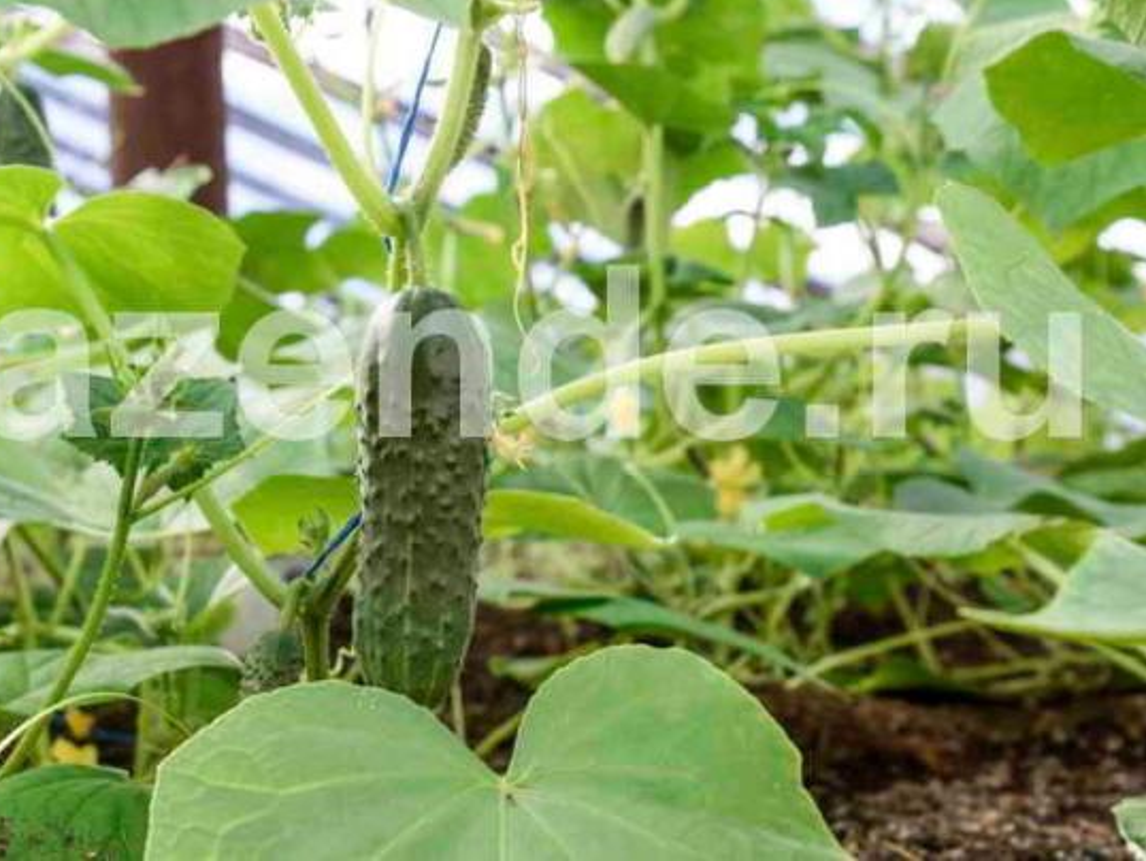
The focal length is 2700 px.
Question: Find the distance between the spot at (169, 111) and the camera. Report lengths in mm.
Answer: About 1427 mm.

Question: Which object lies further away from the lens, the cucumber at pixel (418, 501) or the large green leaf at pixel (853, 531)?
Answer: The large green leaf.

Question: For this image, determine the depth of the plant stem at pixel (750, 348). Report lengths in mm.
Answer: About 770 mm.

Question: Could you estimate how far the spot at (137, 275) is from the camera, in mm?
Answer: About 887 mm.

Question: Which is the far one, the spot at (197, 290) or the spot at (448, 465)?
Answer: The spot at (197, 290).

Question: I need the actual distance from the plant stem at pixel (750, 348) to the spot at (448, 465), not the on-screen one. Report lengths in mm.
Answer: About 110 mm.

